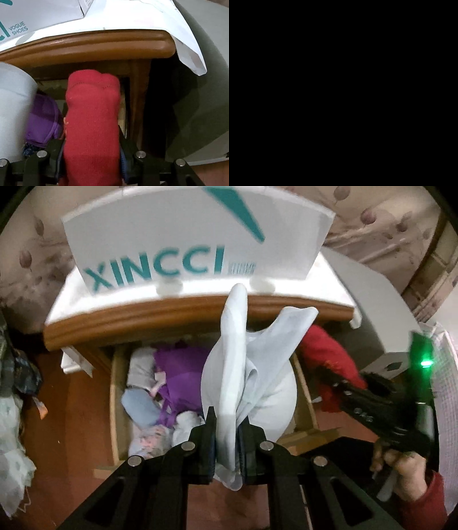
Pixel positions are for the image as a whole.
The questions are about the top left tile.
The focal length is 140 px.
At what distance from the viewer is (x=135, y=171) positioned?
0.230ft

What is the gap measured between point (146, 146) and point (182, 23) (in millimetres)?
464

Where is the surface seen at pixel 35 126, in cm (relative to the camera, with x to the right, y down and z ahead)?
(-17.4, 7.7, 25.9)

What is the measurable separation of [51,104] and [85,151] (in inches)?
9.54

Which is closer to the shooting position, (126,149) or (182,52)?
(126,149)

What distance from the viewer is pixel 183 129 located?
0.27 meters

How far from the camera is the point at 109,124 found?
0.304ft

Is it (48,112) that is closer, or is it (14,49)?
(14,49)

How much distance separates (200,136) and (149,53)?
0.550 feet

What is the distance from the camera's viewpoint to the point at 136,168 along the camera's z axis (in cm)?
7.2

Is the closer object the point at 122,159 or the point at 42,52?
the point at 122,159

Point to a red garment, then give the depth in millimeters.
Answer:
[91,116], 94 millimeters

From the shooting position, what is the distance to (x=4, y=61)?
0.465 feet

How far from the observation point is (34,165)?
0.06 metres

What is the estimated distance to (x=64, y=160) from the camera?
75 mm

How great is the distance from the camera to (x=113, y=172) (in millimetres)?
76

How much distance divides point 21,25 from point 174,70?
1.184 feet

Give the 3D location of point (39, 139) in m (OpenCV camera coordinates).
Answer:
(-0.165, 0.107, 0.262)
